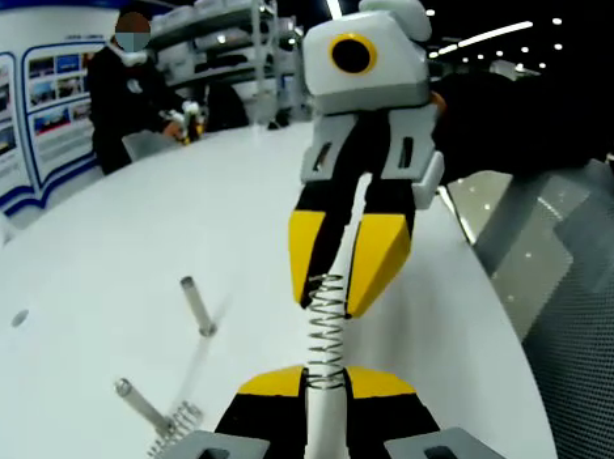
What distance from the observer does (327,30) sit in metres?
0.128

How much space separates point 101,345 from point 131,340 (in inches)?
1.52

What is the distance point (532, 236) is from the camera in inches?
9.28

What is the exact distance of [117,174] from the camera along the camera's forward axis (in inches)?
36.42

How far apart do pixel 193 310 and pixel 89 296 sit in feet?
0.650

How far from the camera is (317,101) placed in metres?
0.172

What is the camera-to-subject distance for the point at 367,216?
0.125 m

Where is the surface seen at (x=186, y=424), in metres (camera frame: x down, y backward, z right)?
(0.133, -0.143, -0.085)

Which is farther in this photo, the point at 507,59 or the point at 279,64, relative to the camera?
the point at 507,59

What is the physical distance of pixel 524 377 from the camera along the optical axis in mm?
140

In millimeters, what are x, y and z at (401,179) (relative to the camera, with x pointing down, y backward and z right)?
(-25, -129, 46)

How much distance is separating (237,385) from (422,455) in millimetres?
164

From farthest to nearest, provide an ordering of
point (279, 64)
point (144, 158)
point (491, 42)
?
1. point (491, 42)
2. point (279, 64)
3. point (144, 158)

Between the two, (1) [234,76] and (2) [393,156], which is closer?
(2) [393,156]

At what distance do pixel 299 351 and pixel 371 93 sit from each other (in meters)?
0.190

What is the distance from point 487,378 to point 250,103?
2.399m

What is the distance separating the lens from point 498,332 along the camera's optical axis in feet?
0.607

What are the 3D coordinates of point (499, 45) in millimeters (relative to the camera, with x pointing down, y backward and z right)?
(-3672, -3542, 3696)

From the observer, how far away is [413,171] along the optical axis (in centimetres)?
12.8

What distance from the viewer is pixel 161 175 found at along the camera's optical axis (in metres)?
0.761

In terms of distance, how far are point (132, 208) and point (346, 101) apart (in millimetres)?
552

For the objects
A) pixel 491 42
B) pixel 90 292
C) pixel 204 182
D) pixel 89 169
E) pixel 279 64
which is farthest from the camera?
pixel 491 42

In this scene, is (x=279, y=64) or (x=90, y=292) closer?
(x=90, y=292)
